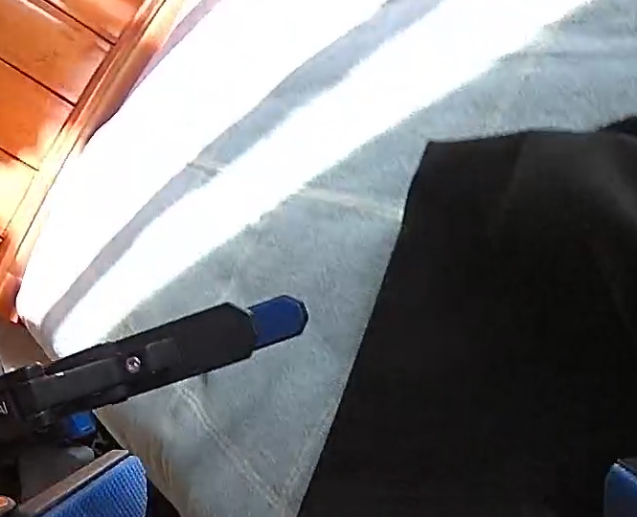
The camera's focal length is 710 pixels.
**Quick one: the point at [232, 462] or the point at [523, 246], which is farther out from the camera?**
point at [232, 462]

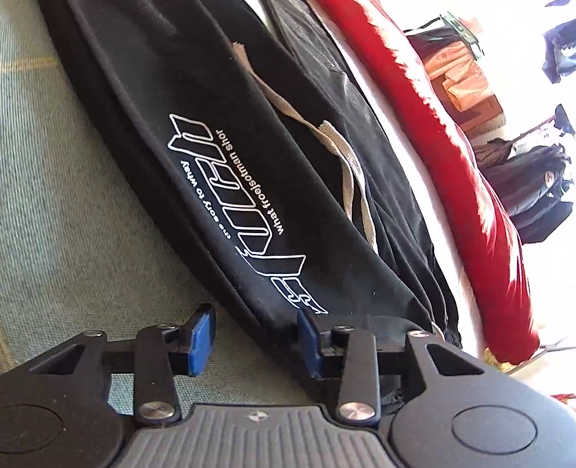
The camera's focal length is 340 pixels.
**Quick one: the point at [82, 216] or the point at [430, 120], which is farther out from the camera?**
point at [430, 120]

